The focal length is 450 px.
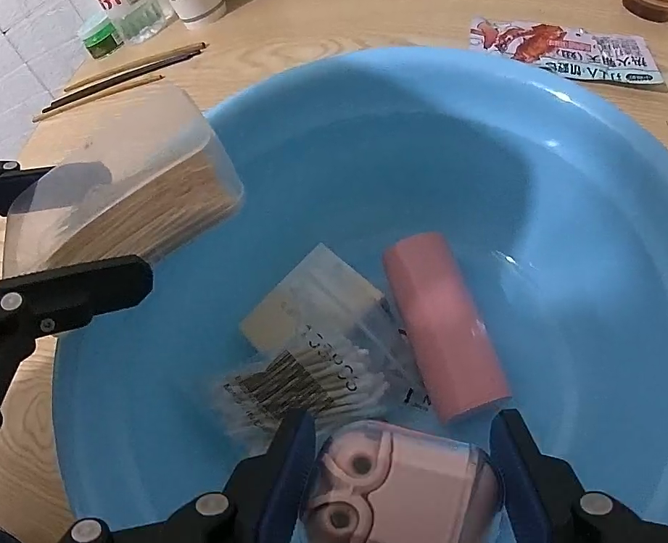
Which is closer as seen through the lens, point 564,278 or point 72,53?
point 564,278

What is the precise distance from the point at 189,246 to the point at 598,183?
0.558 feet

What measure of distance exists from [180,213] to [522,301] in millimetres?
148

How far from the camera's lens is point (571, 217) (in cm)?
15.9

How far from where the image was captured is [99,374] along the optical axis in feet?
0.497

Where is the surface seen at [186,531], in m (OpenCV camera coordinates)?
(-0.027, 0.045, 0.065)

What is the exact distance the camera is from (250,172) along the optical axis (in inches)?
7.60

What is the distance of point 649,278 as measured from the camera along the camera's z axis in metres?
0.125

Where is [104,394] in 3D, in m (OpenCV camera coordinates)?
(-0.089, 0.045, 0.150)

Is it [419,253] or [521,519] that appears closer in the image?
[521,519]

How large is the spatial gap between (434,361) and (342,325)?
1.66 inches

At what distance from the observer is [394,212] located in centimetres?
20.8

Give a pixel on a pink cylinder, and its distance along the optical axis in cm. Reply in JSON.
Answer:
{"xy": [444, 335], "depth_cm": 17.1}

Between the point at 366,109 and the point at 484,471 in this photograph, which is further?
the point at 366,109

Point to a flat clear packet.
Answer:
(314, 299)

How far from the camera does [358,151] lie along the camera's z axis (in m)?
0.194

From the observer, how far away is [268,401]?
0.179 m

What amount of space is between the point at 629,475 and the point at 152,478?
0.172m

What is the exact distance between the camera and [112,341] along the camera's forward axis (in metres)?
0.160
